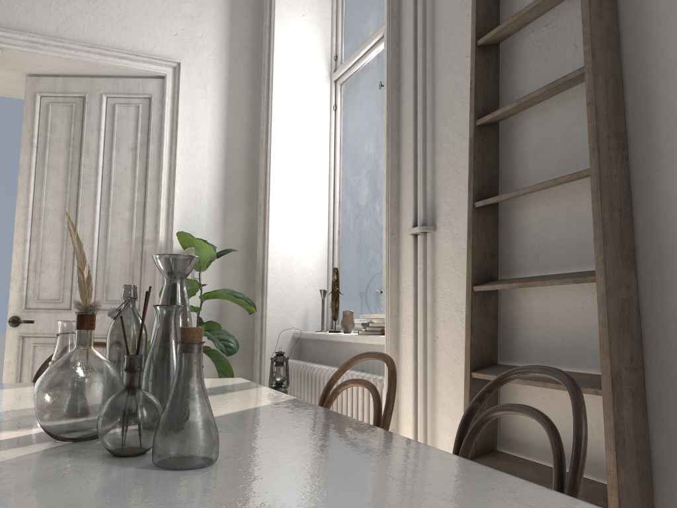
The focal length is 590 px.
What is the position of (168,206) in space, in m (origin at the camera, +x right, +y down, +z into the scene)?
(-1.24, -0.39, 4.27)

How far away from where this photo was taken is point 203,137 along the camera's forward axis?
4.43 meters

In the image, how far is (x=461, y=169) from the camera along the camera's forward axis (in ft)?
6.71

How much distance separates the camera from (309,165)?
4361 millimetres

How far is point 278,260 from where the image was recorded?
13.8 feet

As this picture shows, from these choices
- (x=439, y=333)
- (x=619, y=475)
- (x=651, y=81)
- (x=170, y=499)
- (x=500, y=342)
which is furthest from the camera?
(x=439, y=333)

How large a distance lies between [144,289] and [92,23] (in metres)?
1.93

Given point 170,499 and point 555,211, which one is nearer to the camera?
point 170,499

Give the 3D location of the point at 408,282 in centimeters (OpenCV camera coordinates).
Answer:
(28, 9, 234)

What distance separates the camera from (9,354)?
414 cm

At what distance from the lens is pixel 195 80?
14.6 ft

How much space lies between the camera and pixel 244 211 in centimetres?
450

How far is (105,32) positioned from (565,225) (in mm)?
3816

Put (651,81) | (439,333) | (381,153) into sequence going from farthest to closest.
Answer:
(381,153)
(439,333)
(651,81)

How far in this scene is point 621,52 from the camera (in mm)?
1447

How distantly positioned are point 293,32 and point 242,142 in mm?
911

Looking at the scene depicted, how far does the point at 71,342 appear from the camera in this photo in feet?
4.90

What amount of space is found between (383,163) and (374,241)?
19.6 inches

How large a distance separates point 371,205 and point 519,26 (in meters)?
2.15

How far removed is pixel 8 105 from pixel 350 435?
43855 mm

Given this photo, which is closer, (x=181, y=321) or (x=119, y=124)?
(x=181, y=321)

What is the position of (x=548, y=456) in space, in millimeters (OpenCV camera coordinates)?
(571, 537, 1594)
